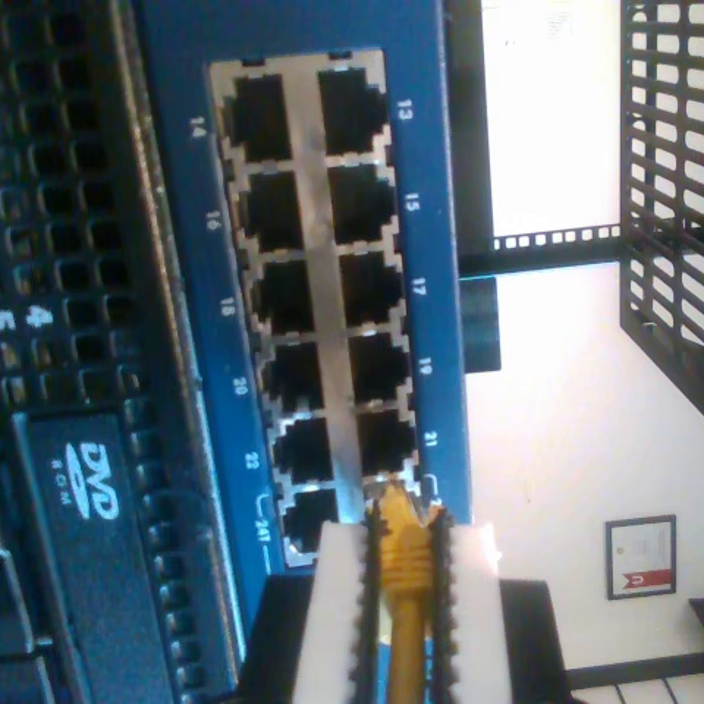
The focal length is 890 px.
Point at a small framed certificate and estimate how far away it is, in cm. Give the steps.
Location: (638, 543)
Edges: (608, 558), (675, 556)
Span in pixels = √((675 - 608)² + (558 - 556)²) = 67 px
True span ≈ 28.5 cm
Depth = focal length × true span / span in pixels = 890 × 28.5 / 67 = 378.6 cm
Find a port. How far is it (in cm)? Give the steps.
Location: (363, 197)
Edges: (359, 166), (367, 240)
Span in pixels = √((367 - 359)² + (240 - 166)²) = 74 px
True span ≈ 1.2 cm
Depth = focal length × true span / span in pixels = 890 × 1.2 / 74 = 14.4 cm
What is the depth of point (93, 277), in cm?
13.2
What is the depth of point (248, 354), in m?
0.149
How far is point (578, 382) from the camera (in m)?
3.105
